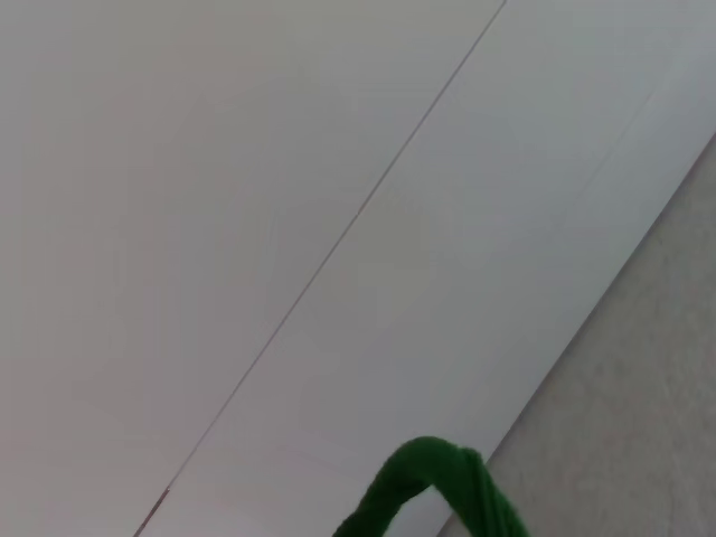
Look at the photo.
<question>Depth estimate for the spot at column 451, row 406, please.</question>
<answer>0.823 m</answer>
<question>Who is nearer to the camera, the spot at column 203, row 49 or the spot at column 397, row 283?</question>
<answer>The spot at column 203, row 49</answer>
<question>distance from camera to the spot at column 341, row 457?</question>
<answer>0.666 m</answer>
<question>Now find how far the spot at column 341, row 457 is from the spot at column 203, row 49.</question>
<answer>0.443 m</answer>
<question>What margin of depth does the spot at column 633, row 414 have over the spot at column 437, row 366?</question>
<answer>0.295 m</answer>
<question>Please verify whether the lens is less than 0.3 m from the spot at column 68, row 507.</question>
<answer>No</answer>
<question>What is the Euclidean distance between the spot at column 397, row 283 and the spot at column 451, row 406?</question>
<answer>0.294 m</answer>
